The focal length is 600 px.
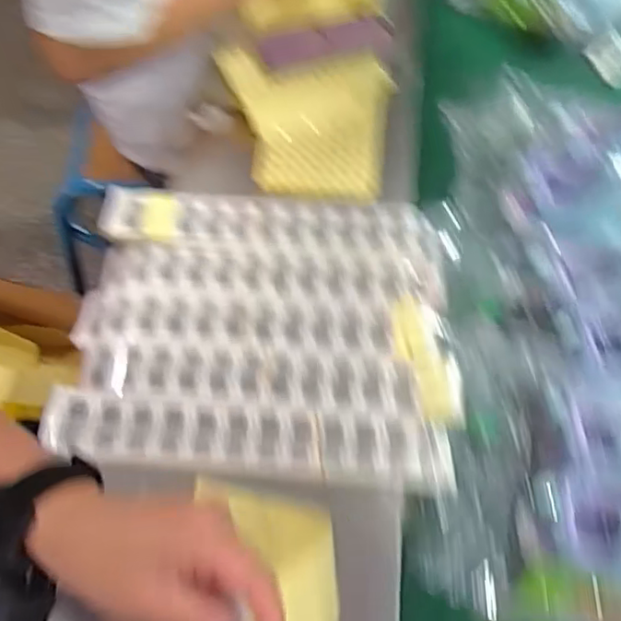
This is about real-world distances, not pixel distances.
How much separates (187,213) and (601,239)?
38.5 cm

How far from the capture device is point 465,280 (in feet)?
1.760

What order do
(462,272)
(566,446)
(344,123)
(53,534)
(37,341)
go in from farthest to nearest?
(37,341) → (344,123) → (462,272) → (566,446) → (53,534)

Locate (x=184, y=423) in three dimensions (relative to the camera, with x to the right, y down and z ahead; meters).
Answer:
(-0.099, 0.089, 0.476)

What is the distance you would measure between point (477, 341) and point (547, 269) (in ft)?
0.308

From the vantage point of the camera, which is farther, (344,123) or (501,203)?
(344,123)

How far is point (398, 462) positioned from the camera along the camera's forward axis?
0.466m

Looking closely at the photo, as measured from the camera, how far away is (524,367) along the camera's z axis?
487 mm

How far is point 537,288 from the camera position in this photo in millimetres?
519

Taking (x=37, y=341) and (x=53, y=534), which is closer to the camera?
(x=53, y=534)

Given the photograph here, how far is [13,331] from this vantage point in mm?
970

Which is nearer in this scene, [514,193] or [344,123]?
[514,193]

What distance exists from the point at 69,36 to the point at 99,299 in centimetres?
24.4

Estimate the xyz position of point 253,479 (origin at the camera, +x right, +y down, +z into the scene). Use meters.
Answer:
(-0.043, 0.128, 0.458)

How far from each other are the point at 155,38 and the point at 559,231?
415mm

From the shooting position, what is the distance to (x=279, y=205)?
588 millimetres

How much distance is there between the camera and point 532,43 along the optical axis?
76.6cm

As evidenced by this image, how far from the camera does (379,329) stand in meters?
0.526

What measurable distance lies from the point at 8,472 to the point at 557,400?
0.383m

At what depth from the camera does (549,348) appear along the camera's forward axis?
489mm

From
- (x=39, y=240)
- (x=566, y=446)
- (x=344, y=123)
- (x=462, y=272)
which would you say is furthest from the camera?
(x=39, y=240)

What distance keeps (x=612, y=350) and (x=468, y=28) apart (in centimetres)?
51.8

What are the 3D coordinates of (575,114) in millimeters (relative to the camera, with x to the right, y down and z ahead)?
(259, -192, 592)
